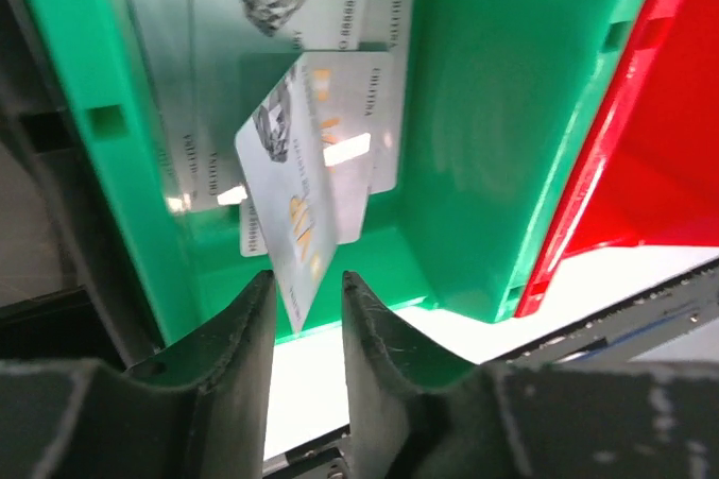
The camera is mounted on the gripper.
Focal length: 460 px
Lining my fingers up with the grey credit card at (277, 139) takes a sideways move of 0.3 inches to the left.
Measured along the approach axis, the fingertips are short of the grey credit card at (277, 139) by 0.9 inches.
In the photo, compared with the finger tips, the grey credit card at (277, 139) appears higher.
